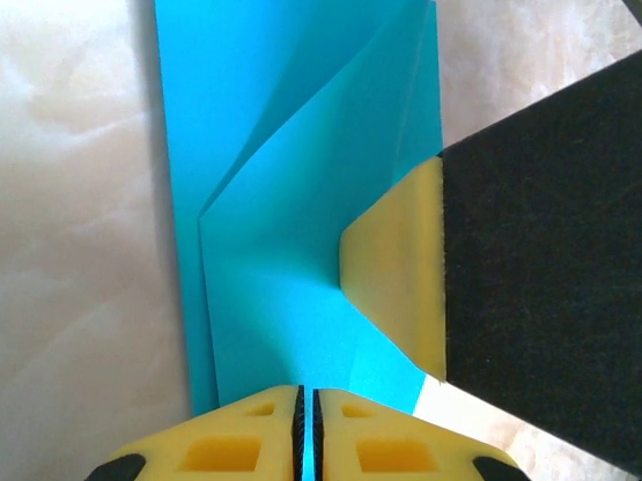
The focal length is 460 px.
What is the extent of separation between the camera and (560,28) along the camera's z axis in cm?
21.7

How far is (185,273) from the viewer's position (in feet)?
0.289

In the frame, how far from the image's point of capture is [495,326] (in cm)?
6.8

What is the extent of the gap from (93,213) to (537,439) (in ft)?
0.733

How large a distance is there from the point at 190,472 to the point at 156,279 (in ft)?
0.121

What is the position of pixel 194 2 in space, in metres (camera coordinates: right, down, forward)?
(-0.024, -0.046, 0.087)

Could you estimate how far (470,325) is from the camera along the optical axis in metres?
0.071

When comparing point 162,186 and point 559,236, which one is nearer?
point 559,236

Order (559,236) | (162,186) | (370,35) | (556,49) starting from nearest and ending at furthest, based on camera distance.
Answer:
1. (559,236)
2. (162,186)
3. (370,35)
4. (556,49)

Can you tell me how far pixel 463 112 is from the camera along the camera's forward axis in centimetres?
15.8

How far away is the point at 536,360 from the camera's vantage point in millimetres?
65

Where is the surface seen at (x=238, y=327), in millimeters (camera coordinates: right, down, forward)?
(-17, 18, 96)

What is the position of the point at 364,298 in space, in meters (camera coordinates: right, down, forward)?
(0.009, 0.013, 0.098)

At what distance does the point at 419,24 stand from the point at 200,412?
4.74 inches

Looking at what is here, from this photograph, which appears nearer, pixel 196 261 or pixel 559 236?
pixel 559 236

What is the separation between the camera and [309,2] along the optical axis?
107 mm

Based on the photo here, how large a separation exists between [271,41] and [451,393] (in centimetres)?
12.8

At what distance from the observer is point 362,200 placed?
122 millimetres

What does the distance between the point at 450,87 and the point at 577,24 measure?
0.132 m

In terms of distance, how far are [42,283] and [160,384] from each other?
2.9cm

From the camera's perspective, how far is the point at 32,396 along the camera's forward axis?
71mm

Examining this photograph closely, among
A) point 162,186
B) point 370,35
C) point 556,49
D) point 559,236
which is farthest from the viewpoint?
point 556,49

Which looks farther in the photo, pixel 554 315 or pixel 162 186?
pixel 162 186
